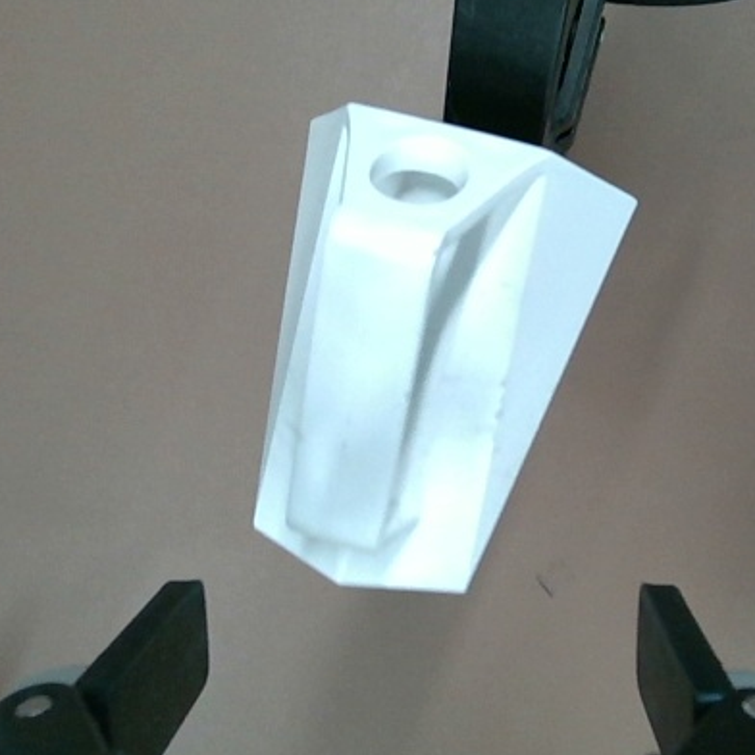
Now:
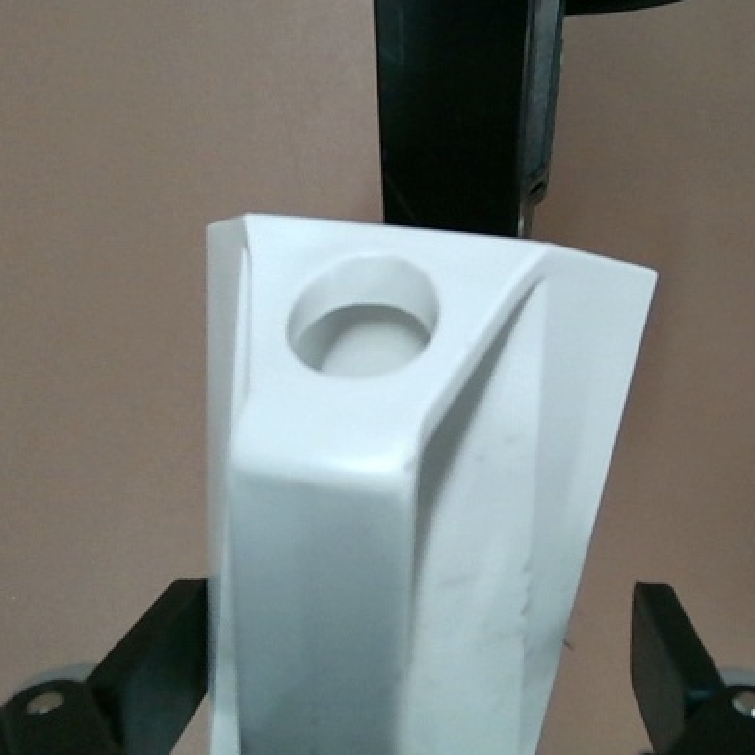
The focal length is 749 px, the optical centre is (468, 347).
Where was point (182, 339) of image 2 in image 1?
[244, 261]
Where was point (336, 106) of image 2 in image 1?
[411, 71]
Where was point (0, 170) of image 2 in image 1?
[108, 87]
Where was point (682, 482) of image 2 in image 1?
[676, 461]
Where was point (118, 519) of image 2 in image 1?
[165, 412]
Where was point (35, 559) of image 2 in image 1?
[88, 436]
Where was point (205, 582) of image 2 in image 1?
on the gripper
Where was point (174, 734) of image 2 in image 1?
on the gripper
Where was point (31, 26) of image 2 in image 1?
out of view
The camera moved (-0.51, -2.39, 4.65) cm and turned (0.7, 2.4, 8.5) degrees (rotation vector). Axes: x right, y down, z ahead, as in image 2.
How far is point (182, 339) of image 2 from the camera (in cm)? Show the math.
Same point in image 1: (244, 261)
Lens distortion: small
Without the rotation = (244, 261) rotated by (-0.7, -2.4, -8.5) degrees = (200, 306)
Shift in y = 306 - 339 = -33 px
Pixels from centre = 306 - 347 = -41 px
Depth = (focal length × move down - pixels from centre × move ahead) / shift = (749 × (-2.39) - (-41) × 4.65) / (-33) = (-1790.11 - (-190.65)) / (-33) = -1599.46 / (-33) = 48.5 cm
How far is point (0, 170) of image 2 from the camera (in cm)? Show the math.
Same point in image 1: (108, 87)
Lens distortion: small
Without the rotation = (108, 87) rotated by (-0.7, -2.4, -8.5) degrees = (35, 151)
Shift in x = 35 - 0 = 35 px
Pixels from centre = 35 - 468 = -433 px
Depth = (focal length × move right - pixels from centre × move ahead) / shift = (749 × (-0.51) - (-433) × 4.65) / 35 = (-381.99 - (-2013.45)) / 35 = 1631.46 / 35 = 46.6 cm
